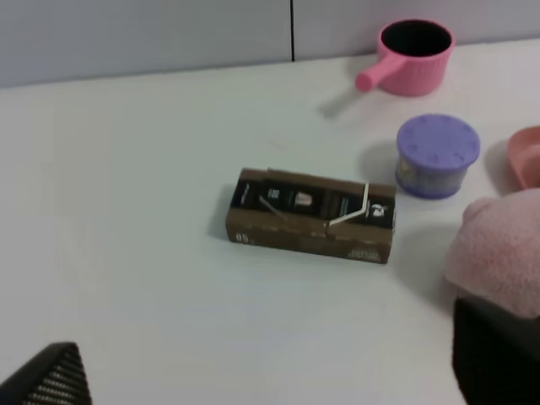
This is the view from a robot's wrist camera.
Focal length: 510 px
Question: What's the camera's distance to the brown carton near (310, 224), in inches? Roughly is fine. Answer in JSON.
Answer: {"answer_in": 19}

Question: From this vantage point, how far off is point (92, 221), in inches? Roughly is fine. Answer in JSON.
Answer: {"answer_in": 21}

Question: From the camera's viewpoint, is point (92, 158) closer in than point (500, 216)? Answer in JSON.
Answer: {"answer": false}

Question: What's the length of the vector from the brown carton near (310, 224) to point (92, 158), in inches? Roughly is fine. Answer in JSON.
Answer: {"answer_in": 11}

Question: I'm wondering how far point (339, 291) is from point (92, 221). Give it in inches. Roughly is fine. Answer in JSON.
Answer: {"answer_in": 10}

